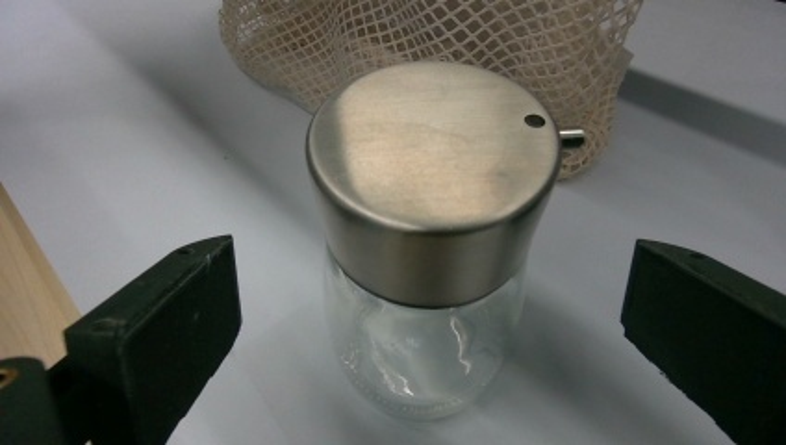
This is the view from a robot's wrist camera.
Q: how wide the silver metal lid is? Reply in plain English.
A: That'd be about 4.2 cm.
